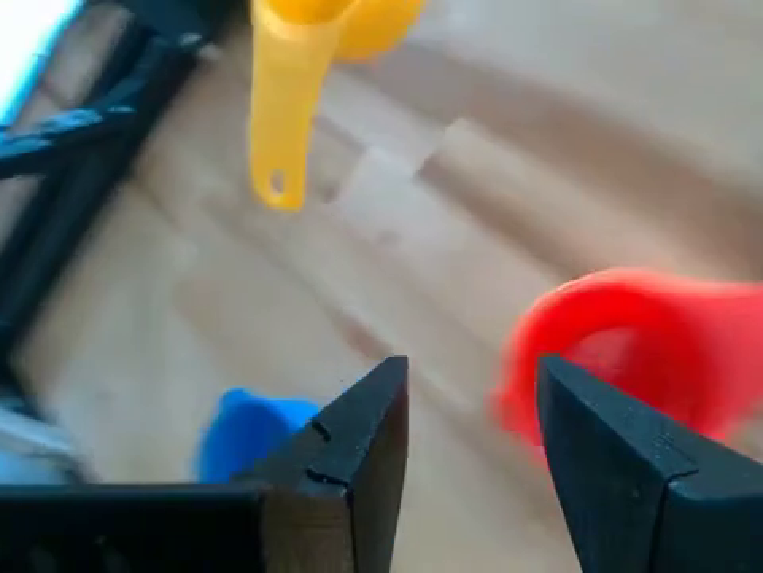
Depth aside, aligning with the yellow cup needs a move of 5.4 cm to the left and 7.7 cm up.
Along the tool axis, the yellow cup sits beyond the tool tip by 11.3 cm.
